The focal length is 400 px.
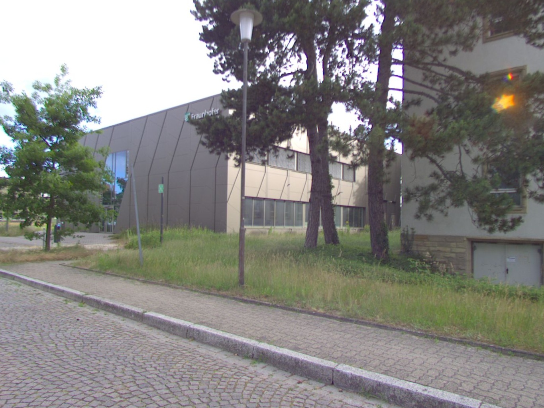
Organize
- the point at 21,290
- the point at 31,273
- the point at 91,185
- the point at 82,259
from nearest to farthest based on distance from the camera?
the point at 21,290, the point at 31,273, the point at 82,259, the point at 91,185

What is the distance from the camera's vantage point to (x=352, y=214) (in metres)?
56.6

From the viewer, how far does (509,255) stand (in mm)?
16503

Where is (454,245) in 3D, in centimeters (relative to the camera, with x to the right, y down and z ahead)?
(784, 175, 1746)

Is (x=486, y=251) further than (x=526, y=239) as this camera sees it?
Yes

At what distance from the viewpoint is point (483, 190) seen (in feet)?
32.4

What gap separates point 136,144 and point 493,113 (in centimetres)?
2907

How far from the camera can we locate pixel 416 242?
60.6 feet

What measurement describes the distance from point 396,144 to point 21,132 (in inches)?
573

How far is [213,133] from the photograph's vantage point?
1316 centimetres

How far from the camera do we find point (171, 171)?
30562 mm

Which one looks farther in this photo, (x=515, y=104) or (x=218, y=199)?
(x=218, y=199)

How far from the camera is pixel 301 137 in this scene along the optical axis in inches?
470

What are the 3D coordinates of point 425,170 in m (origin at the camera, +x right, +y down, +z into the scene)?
(6.93, -1.47, 18.39)

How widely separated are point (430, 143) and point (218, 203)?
18513 mm

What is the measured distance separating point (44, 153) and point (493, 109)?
14.4 m

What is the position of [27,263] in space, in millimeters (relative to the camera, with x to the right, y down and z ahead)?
(-8032, 1911, 12692)

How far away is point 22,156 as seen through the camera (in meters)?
13.6

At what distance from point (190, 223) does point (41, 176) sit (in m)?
13.1

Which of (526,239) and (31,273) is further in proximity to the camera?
(526,239)

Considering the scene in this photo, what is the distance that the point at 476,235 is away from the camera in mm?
16967

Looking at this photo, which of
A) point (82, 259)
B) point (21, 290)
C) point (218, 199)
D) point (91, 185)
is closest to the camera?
point (21, 290)

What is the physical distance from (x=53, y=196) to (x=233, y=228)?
46.5ft
